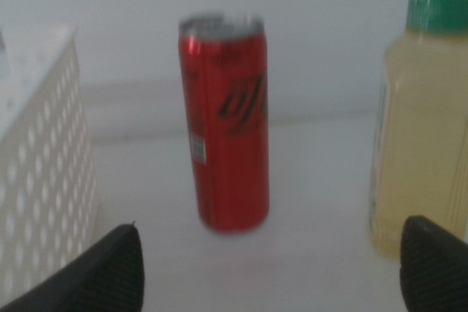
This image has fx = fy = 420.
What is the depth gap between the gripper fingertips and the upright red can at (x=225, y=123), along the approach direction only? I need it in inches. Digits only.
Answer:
6.2
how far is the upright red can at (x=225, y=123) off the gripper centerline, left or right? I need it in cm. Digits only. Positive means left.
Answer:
2.3
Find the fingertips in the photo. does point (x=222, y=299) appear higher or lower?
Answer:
lower
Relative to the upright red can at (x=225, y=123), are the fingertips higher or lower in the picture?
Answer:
lower
